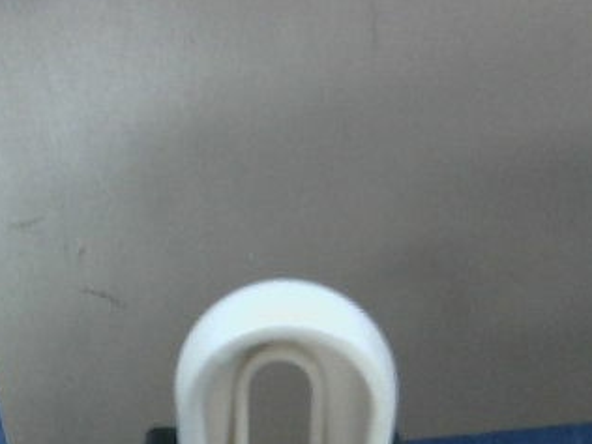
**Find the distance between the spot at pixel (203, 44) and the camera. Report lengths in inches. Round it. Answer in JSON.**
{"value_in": 11}

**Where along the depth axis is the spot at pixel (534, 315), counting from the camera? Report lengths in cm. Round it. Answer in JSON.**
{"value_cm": 29}

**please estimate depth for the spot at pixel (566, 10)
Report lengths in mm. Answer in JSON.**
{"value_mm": 277}

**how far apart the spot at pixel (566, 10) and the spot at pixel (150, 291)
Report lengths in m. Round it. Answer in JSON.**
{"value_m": 0.16}

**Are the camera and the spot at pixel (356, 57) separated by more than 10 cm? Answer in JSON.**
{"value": true}

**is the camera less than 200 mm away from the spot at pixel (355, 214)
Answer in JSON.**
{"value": false}

